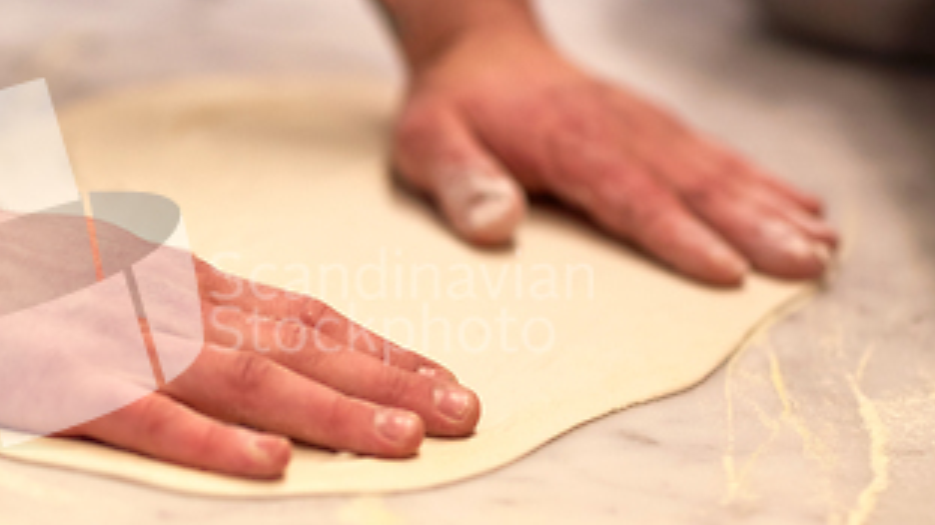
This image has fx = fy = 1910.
> Depth reading at the flattened dough seen at 388,280? Round it.
61 cm
